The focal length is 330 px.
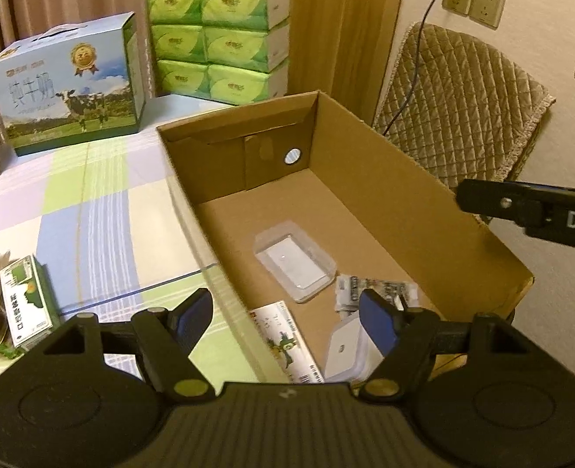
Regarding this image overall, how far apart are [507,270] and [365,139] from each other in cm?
20.8

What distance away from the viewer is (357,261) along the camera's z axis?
0.380 meters

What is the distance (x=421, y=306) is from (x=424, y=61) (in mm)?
629

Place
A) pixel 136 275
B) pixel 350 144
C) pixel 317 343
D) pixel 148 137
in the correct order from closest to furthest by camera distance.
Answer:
pixel 317 343 < pixel 136 275 < pixel 350 144 < pixel 148 137

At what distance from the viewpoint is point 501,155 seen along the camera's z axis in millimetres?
570

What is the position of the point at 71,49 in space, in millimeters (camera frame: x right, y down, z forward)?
(-337, -281, 364)

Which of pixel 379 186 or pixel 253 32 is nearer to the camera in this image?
pixel 379 186

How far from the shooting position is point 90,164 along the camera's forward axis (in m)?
0.459

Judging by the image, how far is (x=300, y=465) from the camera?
4.3 cm

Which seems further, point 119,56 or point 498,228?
point 498,228

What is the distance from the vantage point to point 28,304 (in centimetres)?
26.3

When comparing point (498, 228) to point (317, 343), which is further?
point (498, 228)

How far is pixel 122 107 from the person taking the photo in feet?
1.549

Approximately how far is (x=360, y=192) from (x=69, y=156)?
0.487 m

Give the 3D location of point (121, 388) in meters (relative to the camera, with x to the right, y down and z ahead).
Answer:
(-0.035, 0.033, 0.057)

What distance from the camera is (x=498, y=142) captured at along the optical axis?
1.864 ft

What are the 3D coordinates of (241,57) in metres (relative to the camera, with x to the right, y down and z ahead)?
(-0.082, -0.307, 0.510)

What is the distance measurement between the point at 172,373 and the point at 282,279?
0.945 feet

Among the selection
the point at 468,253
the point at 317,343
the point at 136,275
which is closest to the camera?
the point at 468,253

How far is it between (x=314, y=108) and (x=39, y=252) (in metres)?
0.415

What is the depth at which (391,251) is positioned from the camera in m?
0.383

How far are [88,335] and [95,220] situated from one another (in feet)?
1.229

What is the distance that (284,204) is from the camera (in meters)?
0.431
